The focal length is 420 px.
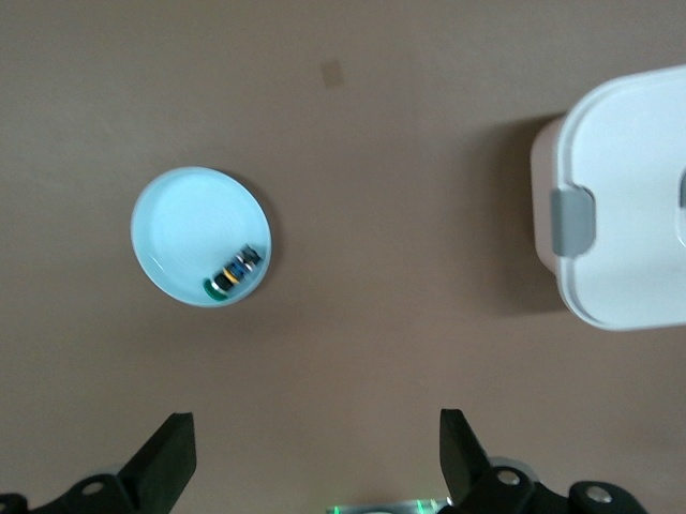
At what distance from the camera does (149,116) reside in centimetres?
52.7

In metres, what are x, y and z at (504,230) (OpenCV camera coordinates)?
(0.206, -0.040, 0.539)

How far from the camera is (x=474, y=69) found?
494 mm

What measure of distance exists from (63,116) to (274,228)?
0.31 metres

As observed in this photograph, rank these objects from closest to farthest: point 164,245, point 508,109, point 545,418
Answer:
point 508,109
point 164,245
point 545,418

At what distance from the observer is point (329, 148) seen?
525 mm

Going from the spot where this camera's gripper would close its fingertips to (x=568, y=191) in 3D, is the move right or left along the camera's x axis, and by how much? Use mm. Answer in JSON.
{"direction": "right", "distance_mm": 214}

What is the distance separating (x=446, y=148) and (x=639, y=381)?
430mm

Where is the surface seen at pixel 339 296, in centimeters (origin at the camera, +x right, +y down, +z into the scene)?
(-1.0, 4.7, 57.3)

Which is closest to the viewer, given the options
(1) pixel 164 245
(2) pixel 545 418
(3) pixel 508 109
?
(3) pixel 508 109

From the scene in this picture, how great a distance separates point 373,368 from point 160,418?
0.34m

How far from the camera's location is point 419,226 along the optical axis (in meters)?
0.54

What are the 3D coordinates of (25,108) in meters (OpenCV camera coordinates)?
(-0.416, -0.198, 0.533)

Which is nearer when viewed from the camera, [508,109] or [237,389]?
[508,109]

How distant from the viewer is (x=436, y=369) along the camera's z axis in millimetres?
593

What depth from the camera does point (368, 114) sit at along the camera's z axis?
513 millimetres

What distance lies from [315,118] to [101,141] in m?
0.28

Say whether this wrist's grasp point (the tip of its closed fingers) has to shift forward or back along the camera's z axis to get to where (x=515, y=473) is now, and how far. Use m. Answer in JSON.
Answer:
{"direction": "back", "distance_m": 0.062}

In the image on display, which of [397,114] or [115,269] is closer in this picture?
[397,114]

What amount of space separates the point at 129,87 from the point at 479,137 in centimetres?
44.4

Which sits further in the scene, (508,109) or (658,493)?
(658,493)

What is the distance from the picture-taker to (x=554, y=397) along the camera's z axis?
0.59 meters

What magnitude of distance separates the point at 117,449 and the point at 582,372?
2.351 feet

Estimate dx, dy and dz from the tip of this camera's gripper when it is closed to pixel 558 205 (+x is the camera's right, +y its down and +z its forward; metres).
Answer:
(0.208, -0.115, 0.220)

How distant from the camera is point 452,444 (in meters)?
0.13

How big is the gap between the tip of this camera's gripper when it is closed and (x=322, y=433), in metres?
0.51

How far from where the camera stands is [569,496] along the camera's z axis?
97 millimetres
